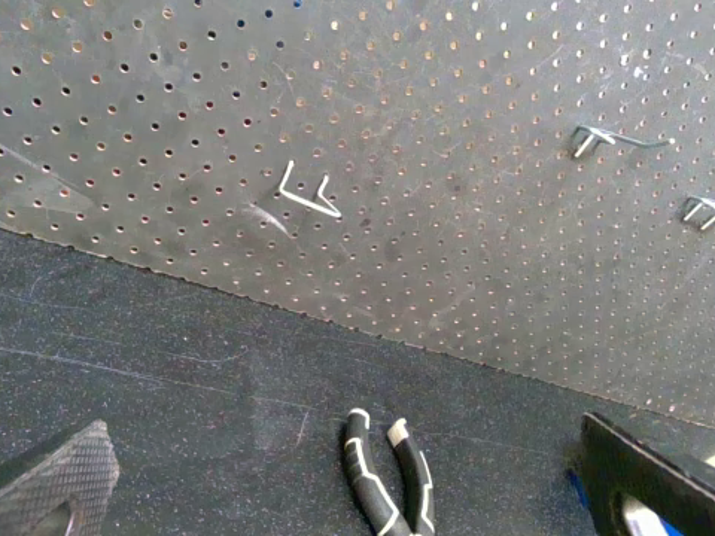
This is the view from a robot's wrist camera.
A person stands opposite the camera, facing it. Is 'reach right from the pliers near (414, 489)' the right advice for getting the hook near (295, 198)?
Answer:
Yes.
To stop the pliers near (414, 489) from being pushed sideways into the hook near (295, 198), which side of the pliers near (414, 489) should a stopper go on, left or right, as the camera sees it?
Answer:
Left.
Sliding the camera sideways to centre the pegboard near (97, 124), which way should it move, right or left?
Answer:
Left.
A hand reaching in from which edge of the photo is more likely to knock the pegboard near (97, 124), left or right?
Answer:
Left.
